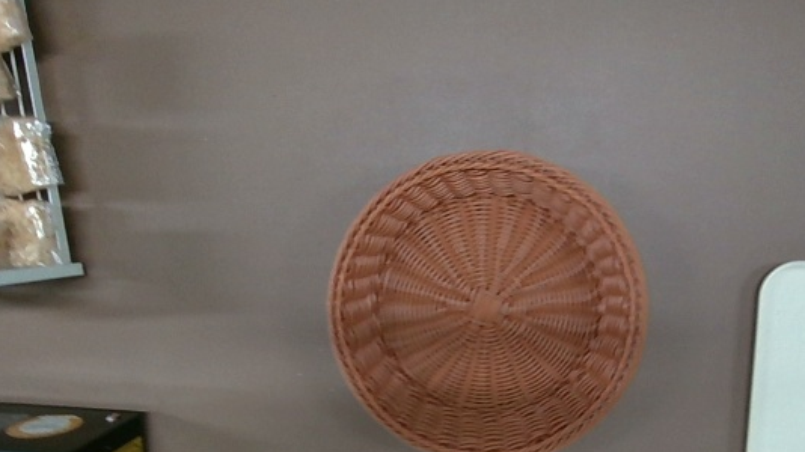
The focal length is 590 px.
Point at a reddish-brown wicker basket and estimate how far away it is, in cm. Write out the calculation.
Position in the image: (489, 294)
Endpoints: (376, 195), (599, 418)
Size in pixels = √((599 − 376)² + (418 − 195)²) = 315 px
Actual size ≈ 29.0 cm
Depth = focal length × actual size / size in pixels = 590 × 29.0 / 315 = 54.3 cm
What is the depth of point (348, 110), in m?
0.568
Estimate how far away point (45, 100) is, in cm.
58.1
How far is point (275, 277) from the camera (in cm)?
60.0
